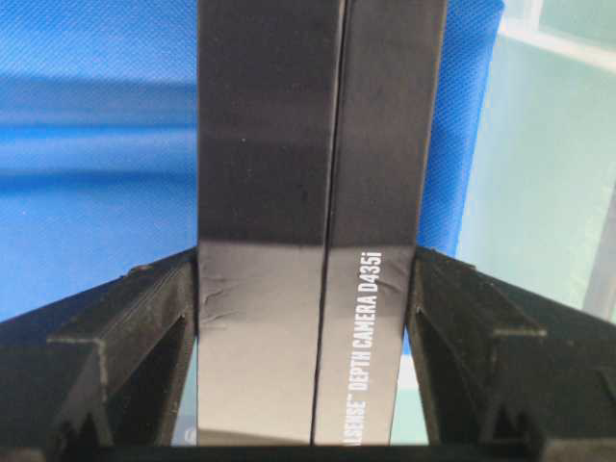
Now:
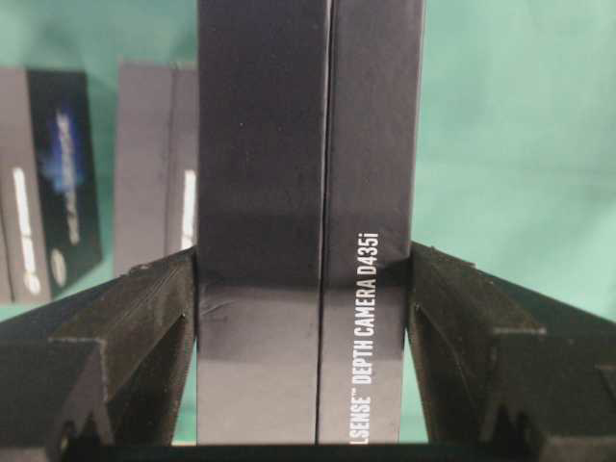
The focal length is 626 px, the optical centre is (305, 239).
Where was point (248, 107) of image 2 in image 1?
moved
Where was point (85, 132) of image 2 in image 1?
out of view
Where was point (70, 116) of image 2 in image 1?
out of view
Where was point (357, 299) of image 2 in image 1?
moved
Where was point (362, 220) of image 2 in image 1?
moved
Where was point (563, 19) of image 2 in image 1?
out of view
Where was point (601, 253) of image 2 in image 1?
out of view
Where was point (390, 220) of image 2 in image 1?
moved
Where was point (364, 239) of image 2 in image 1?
moved
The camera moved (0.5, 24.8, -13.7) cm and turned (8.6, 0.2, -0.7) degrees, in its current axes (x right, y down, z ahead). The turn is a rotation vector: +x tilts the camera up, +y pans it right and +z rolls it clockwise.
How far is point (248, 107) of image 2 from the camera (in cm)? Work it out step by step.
In image 1: it moved, so can't triangulate
Depth by eye ≈ 13.6 cm
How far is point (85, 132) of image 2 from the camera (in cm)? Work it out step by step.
In image 1: out of view, so can't triangulate
Depth by eye ≈ 43.3 cm
